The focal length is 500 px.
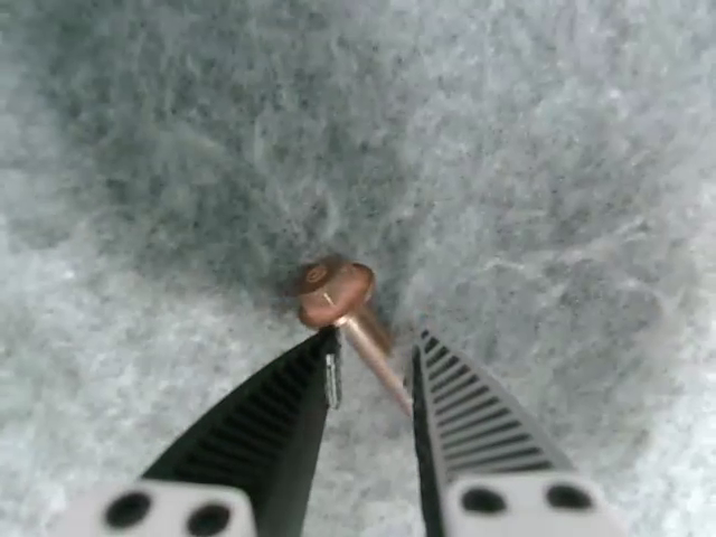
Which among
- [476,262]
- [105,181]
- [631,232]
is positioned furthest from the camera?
[631,232]

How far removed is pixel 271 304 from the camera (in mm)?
127

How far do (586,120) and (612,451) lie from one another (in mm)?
126

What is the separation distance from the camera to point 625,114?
0.514 feet

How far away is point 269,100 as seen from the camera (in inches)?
4.51

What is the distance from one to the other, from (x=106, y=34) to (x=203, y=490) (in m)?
0.087

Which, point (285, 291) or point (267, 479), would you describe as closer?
point (267, 479)

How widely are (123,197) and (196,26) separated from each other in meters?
0.039

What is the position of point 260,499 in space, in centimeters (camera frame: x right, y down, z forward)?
(-1.5, 3.6, 7.9)

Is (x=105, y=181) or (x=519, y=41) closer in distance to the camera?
(x=105, y=181)

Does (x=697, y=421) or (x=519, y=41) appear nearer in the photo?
(x=519, y=41)

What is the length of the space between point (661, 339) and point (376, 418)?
117 mm

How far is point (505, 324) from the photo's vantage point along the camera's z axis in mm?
158

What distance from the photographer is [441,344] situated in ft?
0.382

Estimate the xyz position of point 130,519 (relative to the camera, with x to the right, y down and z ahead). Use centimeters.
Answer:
(-3.1, 3.4, 6.9)

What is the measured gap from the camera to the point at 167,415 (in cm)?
12.3

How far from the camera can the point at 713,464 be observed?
0.745 feet

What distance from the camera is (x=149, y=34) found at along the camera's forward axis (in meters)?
0.103

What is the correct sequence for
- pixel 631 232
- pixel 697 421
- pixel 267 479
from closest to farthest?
pixel 267 479 → pixel 631 232 → pixel 697 421

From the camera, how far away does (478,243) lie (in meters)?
0.147

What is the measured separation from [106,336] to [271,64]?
0.233 ft

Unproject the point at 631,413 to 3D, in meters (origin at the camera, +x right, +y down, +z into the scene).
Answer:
(0.104, 0.055, 0.194)
